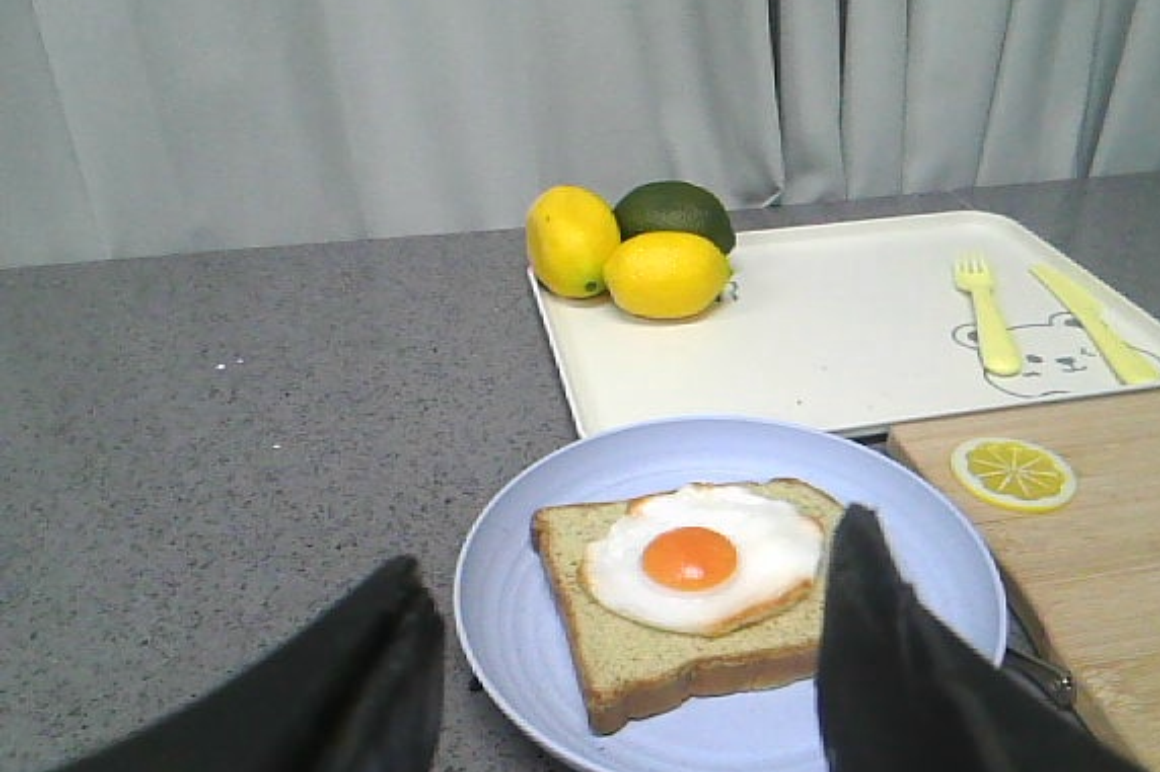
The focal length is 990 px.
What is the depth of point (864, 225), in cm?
78.2
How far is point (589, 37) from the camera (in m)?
0.735
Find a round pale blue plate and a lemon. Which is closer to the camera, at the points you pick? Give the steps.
Round pale blue plate: at (741, 752), depth ≈ 37.3 cm
Lemon: at (574, 236), depth ≈ 65.0 cm
Comparison: 37.3 < 65.0
Answer: round pale blue plate
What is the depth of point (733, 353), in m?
0.636
